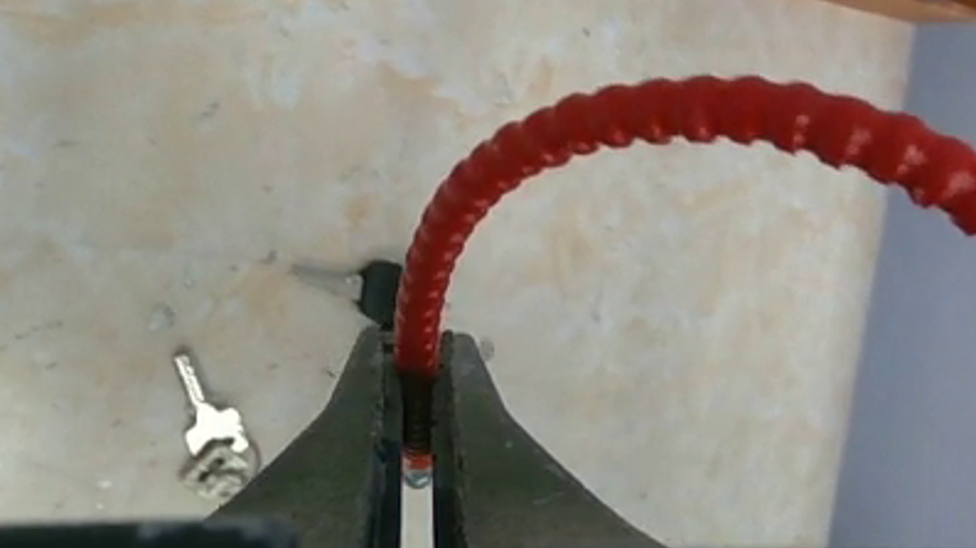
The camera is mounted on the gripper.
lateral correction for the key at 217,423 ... left
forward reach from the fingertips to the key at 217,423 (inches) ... 2.8
